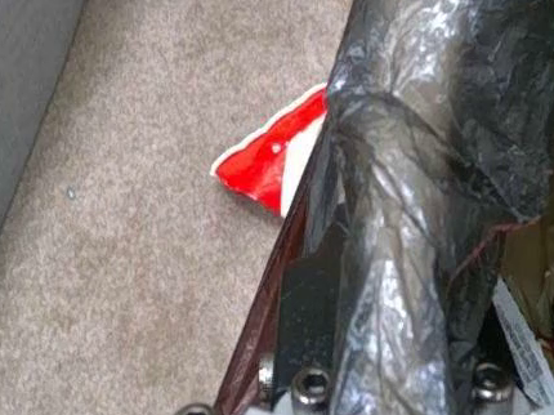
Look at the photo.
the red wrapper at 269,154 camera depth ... 64 cm.
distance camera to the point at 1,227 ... 65 cm.
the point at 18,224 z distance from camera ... 65 cm.
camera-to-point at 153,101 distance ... 72 cm.
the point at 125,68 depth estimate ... 76 cm.
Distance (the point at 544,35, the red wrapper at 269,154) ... 51 cm.
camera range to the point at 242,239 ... 61 cm.
